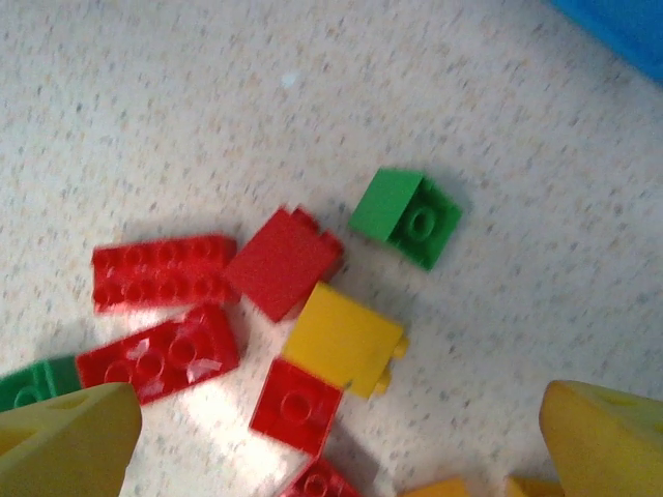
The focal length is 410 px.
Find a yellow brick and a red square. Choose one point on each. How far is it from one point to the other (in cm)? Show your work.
Yellow brick: at (345, 340), depth ~ 15.6 cm
Red square: at (282, 260), depth ~ 16.3 cm
Difference across the image ~ 4.0 cm
Depth difference = 16.3 - 15.6 = 0.7 cm
Total distance = sqrt(difference across the image**2 + depth difference**2) = sqrt(4.0**2 + 0.7**2) = 4.1 cm
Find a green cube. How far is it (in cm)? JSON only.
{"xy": [407, 217], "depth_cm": 16.7}
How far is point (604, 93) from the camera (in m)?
0.18
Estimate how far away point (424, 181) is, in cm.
16.3
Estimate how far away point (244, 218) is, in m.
0.20
